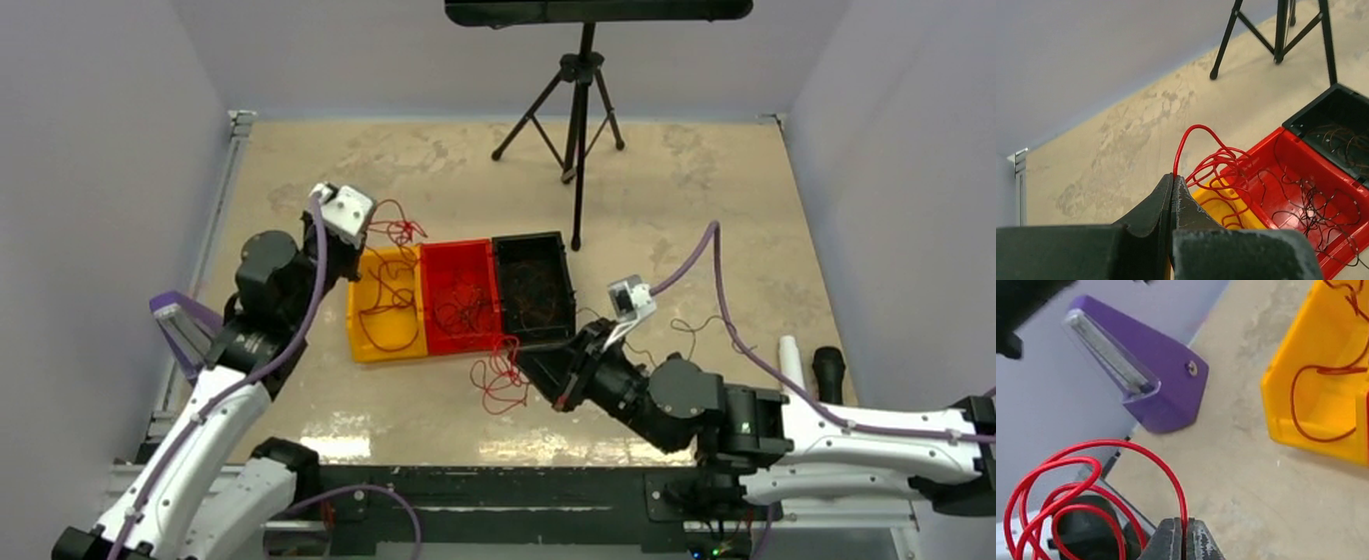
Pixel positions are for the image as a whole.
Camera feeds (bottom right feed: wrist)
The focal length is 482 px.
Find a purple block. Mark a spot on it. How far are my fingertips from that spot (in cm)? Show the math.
Where the fingertips would meet: at (1185, 531), depth ~ 14.9 cm
Purple block: at (1139, 357), depth ~ 60.1 cm
Ahead = object depth - fingertip depth = 60.1 - 14.9 = 45.2 cm
Right of the fingertips ~ -6.2 cm
Down from the fingertips ~ -16.4 cm
Straight-line distance = sqrt(ahead**2 + right**2 + down**2) = sqrt(45.2**2 + (-6.2)**2 + (-16.4)**2) = 48.5 cm
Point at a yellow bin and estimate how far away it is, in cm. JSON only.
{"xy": [1317, 406], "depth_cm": 50.9}
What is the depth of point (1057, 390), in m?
0.723
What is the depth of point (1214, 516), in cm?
54.8
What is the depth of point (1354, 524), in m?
0.427
